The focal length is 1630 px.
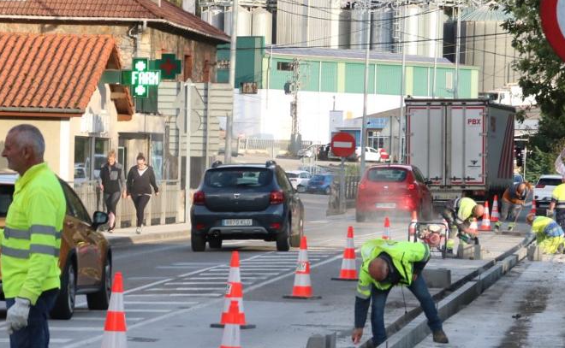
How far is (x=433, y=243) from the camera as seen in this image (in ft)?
99.5

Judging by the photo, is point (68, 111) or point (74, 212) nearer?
point (74, 212)

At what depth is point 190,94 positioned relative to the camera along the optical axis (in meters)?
43.8

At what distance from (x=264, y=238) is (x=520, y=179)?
2989 cm

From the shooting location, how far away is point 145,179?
40.5 m

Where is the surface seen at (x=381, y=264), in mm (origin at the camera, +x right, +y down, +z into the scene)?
(884, 811, 14579)

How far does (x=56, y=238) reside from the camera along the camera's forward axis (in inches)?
346

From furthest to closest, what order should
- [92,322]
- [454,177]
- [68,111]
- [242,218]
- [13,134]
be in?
[454,177] > [68,111] > [242,218] > [92,322] > [13,134]

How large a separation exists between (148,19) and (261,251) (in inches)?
756

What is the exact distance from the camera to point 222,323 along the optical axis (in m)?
17.3

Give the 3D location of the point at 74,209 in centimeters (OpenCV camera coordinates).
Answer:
(-237, 41, 1870)

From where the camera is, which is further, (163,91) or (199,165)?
(199,165)

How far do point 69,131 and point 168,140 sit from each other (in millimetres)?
10186

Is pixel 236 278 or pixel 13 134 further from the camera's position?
pixel 236 278

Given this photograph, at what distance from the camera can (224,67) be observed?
68.0 m

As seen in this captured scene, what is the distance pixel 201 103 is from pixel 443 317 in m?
27.9

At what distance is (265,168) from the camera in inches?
1271

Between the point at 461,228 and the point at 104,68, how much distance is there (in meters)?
15.1

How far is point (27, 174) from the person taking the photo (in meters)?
8.91

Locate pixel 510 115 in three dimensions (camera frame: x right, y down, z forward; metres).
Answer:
(7.98, -2.04, 56.88)

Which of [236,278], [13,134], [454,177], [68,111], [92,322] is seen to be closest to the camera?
[13,134]

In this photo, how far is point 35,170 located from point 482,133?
42.7 m

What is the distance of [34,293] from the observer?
28.3 ft
